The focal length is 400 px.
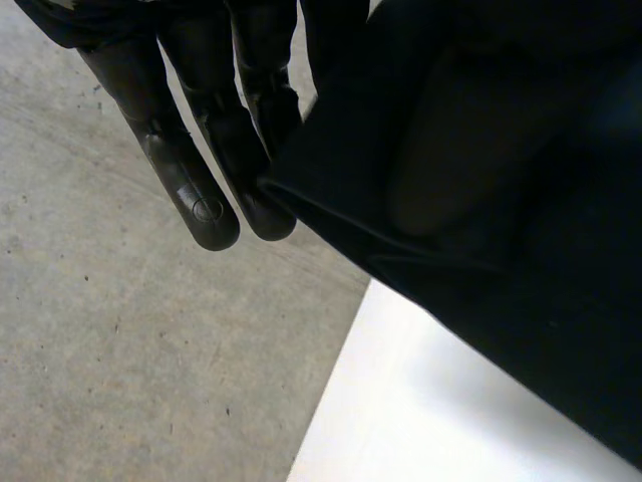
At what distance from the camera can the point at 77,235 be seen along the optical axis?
462 mm

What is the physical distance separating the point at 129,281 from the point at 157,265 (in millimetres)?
36

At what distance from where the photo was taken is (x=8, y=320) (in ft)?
1.418

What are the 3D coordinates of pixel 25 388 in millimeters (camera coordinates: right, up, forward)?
(-324, -157, 427)

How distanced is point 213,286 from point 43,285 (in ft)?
0.616

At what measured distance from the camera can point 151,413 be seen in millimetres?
453

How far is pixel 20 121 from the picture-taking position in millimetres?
466

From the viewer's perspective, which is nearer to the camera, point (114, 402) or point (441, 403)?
point (441, 403)

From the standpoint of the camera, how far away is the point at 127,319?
461 mm

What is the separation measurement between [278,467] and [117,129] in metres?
0.464

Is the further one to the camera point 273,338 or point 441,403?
point 273,338

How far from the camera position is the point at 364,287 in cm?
53.7

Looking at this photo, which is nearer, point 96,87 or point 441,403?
point 441,403

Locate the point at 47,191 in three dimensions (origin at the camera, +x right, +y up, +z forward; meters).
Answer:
(-0.324, 0.063, 0.461)

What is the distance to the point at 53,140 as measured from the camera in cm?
47.1

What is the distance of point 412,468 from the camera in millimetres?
260

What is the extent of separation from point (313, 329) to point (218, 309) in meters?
0.124

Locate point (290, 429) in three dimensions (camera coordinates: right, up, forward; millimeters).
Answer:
(-39, -229, 487)

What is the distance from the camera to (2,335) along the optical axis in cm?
42.9

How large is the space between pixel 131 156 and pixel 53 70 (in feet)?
0.463

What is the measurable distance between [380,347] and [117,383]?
0.303 metres
